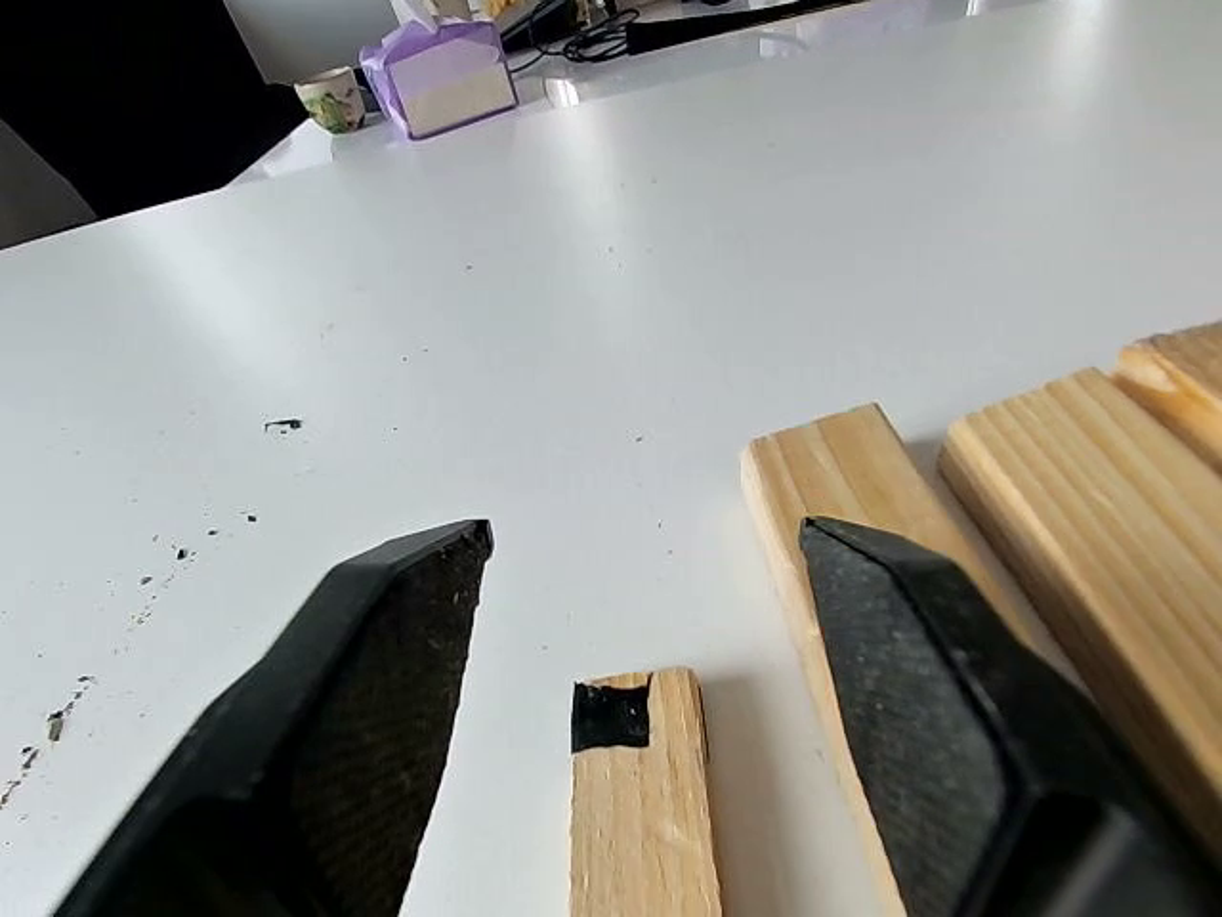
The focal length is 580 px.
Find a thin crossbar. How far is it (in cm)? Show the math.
Position in the image: (640, 791)
Edges: (571, 792), (707, 792)
Size in the image = 707 − 571 = 136 px
Actual size ≈ 2.6 cm
Distance = focal length × actual size / size in the image = 580 × 2.6 / 136 = 11.1 cm
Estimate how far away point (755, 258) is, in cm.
26.1
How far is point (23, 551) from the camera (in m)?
0.20
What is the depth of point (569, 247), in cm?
30.6
